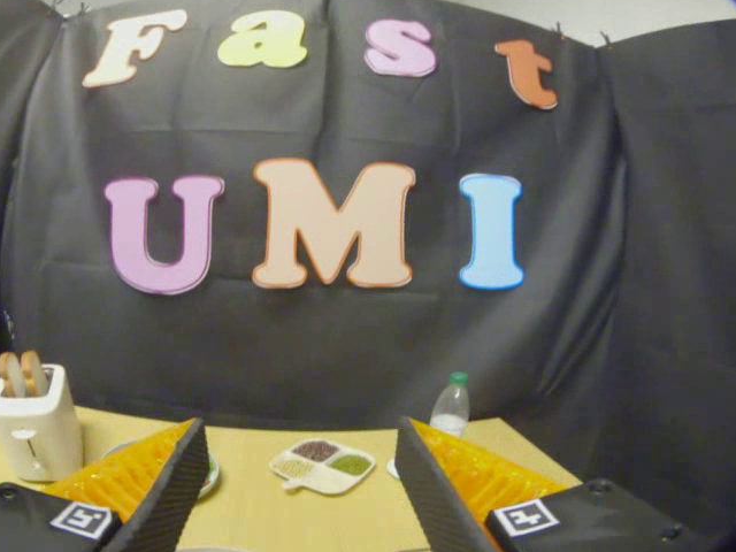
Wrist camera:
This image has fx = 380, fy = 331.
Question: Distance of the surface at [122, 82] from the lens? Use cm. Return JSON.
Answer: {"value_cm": 63.0}

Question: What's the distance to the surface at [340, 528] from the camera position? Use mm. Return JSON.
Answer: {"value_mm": 429}

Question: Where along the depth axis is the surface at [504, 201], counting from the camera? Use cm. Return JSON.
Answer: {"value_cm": 81.9}

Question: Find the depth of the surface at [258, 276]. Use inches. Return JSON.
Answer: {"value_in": 29.8}

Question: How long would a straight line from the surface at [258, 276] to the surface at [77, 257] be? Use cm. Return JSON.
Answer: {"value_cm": 44.5}

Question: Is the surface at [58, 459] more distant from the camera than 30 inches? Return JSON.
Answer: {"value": false}

